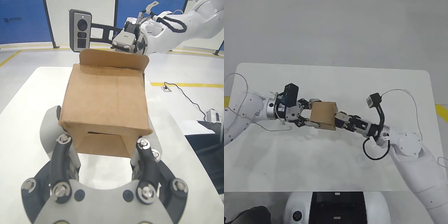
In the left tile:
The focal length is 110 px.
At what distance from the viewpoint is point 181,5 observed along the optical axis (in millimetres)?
2466

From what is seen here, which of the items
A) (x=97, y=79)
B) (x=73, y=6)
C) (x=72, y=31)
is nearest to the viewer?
(x=97, y=79)

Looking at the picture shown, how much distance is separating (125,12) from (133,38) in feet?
10.06

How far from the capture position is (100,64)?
4.97 inches

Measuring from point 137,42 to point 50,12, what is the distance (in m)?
3.16

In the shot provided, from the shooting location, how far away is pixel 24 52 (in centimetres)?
243.2

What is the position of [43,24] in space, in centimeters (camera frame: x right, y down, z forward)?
(-151.9, -195.3, 236.1)

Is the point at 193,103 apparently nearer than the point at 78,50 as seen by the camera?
No

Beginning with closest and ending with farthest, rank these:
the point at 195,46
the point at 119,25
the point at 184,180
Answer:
the point at 184,180, the point at 119,25, the point at 195,46

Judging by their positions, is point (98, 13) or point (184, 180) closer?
point (184, 180)

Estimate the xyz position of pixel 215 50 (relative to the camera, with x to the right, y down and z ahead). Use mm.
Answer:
(2963, -1764, 3212)

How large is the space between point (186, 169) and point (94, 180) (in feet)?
0.77

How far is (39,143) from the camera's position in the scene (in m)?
0.29

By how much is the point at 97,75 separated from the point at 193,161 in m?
0.35

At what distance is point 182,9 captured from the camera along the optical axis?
8.260 ft

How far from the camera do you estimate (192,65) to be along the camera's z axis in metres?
2.44

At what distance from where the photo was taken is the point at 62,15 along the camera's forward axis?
2307 millimetres

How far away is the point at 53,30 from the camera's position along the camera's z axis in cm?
247.6

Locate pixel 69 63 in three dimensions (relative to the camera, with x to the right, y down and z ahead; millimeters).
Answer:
(-823, -933, 2133)

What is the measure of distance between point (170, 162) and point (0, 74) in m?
2.58

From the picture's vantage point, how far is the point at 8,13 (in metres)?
2.09

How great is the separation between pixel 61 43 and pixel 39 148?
318.1cm

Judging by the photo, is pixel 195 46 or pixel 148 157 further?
pixel 195 46
